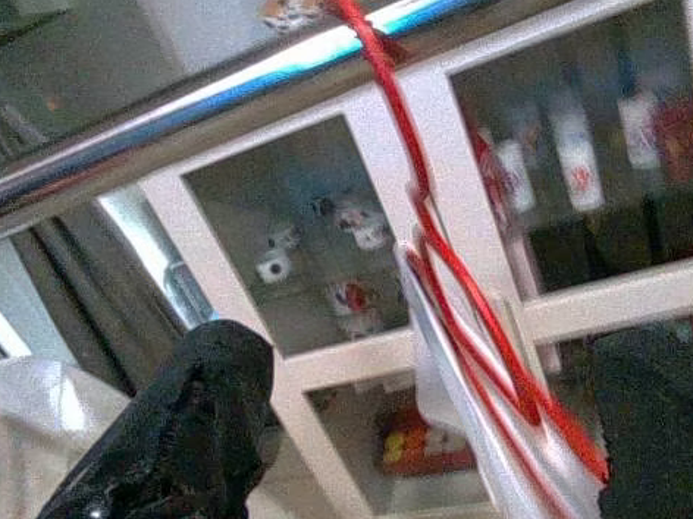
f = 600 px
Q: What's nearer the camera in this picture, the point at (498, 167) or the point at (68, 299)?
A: Going with the point at (498, 167).
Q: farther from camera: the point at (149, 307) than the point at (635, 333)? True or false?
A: True.
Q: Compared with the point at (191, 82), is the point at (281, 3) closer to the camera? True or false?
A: False.
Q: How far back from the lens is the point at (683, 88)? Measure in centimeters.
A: Roughly 63.2 cm from the viewpoint.
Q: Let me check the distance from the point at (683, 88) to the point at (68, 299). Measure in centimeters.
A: It's about 110.4 cm.
